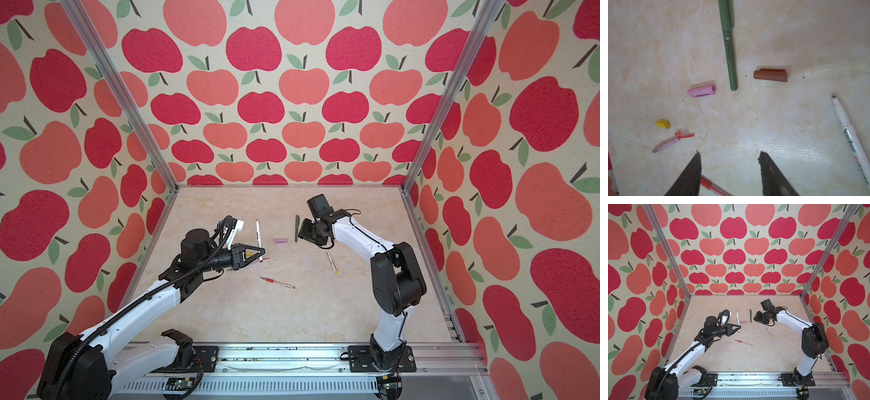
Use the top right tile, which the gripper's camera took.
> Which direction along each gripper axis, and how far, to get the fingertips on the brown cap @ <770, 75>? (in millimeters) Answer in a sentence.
It's 53 mm right, 32 mm up and 84 mm forward.
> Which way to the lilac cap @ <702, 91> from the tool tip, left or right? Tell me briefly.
Left for the lilac cap @ <702, 91>.
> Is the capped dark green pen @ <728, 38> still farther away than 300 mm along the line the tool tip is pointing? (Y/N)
N.
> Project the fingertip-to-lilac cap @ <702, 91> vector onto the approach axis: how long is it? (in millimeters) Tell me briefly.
Looks like 122 mm.
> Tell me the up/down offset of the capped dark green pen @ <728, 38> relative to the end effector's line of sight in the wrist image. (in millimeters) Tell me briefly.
About 70 mm up.
